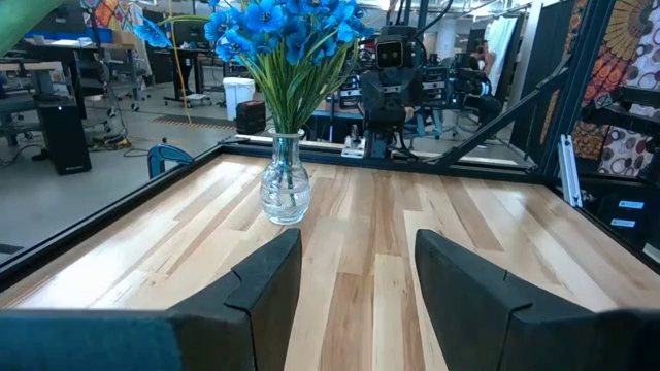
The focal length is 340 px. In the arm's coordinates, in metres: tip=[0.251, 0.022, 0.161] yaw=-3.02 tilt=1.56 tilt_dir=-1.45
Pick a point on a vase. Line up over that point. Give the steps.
Vase: at (285, 180)
Going straight down, the gripper lands: below the picture
Gap right in the picture: about -0.069 m
Gap up in the picture: about 0.331 m
Picture right, in the arm's axes = (cos(yaw), sin(yaw)) = (cos(-3.02), sin(-3.02)) = (-0.993, -0.121)
Picture up, in the arm's axes = (-sin(yaw), cos(yaw)) = (0.121, -0.993)
Move = gap right * picture right + gap up * picture up = -0.069 * (-0.993, -0.121) + 0.331 * (0.121, -0.993) = (0.109, -0.320) m
Goal = tip + move = (0.251, 0.022) + (0.109, -0.320) = (0.360, -0.298) m
Distance to move = sqrt(0.109^2 + (-0.320)^2) = 0.338 m
Lined up before the move (within 0.02 m)? 0.338 >= 0.02, so no
